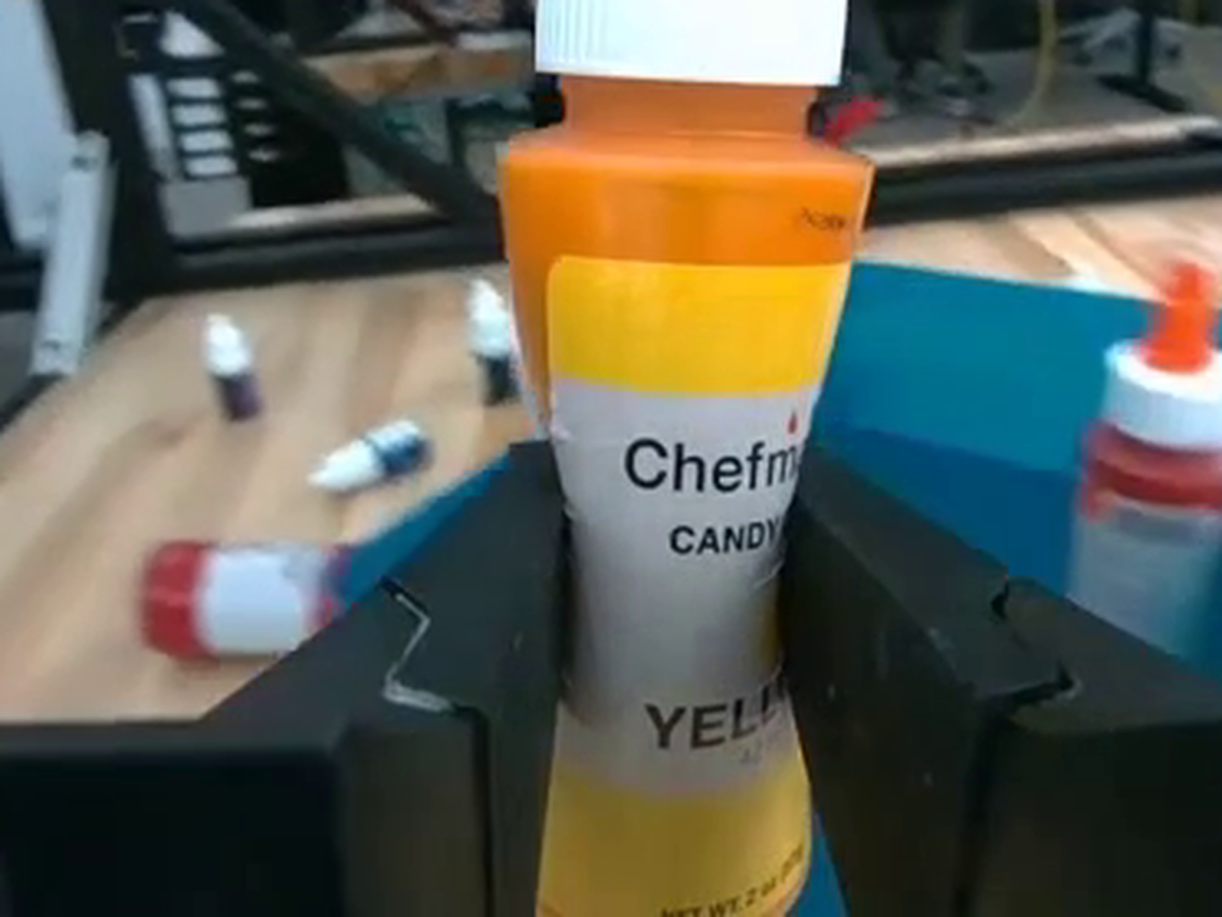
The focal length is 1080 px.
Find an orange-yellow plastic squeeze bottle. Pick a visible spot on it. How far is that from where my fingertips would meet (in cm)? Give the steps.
Where the fingertips would meet: pixel (688, 503), depth ≈ 10.9 cm
Orange-yellow plastic squeeze bottle: pixel (678, 208), depth ≈ 8.3 cm
Forward = object depth - fingertip depth = 8.3 - 10.9 = -2.6 cm
Right of the fingertips ≈ -0.3 cm
Down from the fingertips ≈ -2.7 cm
Distance = √(forward² + right² + down²) = √((-2.6)² + (-0.3)² + (-2.7)²) = 3.8 cm
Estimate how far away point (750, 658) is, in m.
0.095
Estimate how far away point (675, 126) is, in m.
0.086
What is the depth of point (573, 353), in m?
0.090
